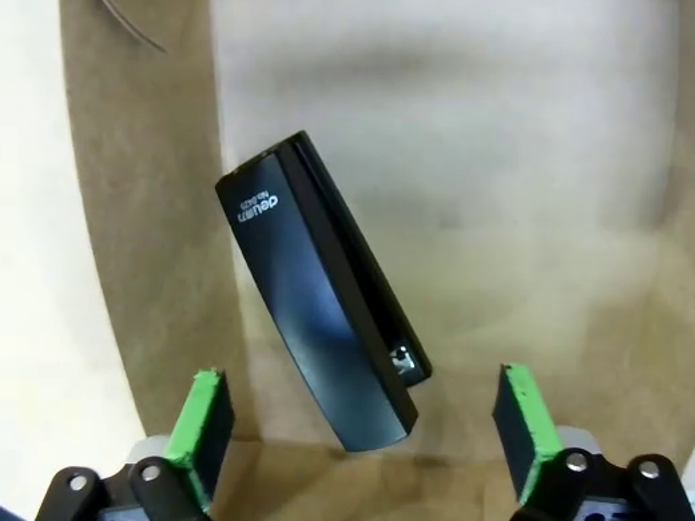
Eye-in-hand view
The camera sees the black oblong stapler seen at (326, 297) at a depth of 166 mm.
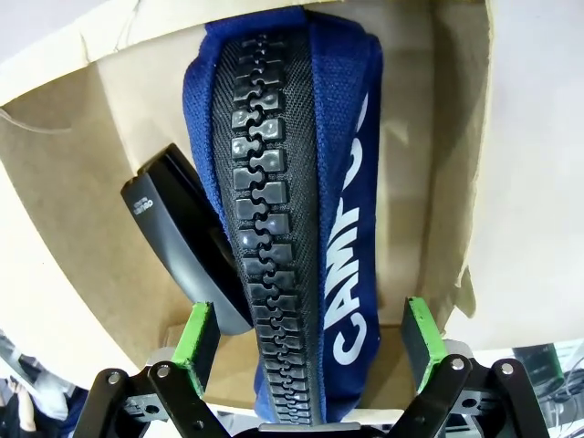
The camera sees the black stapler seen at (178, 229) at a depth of 177 mm.
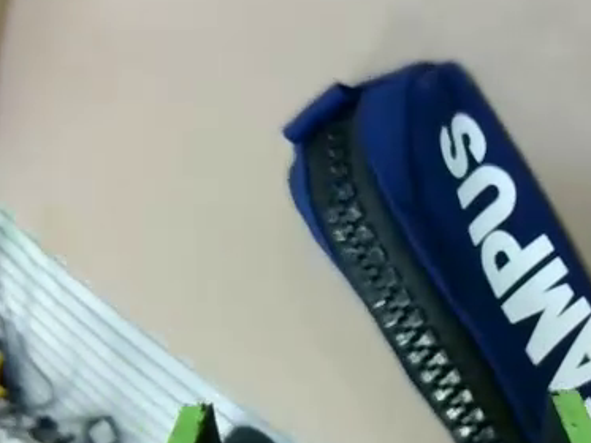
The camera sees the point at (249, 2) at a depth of 280 mm.
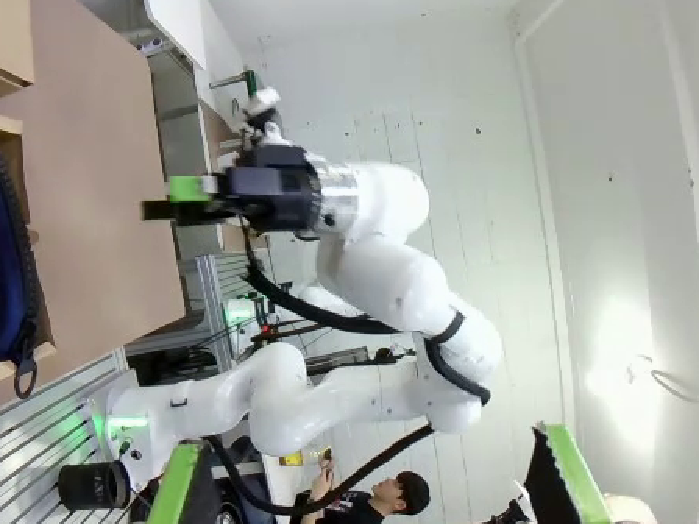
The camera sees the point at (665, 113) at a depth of 2218 mm.
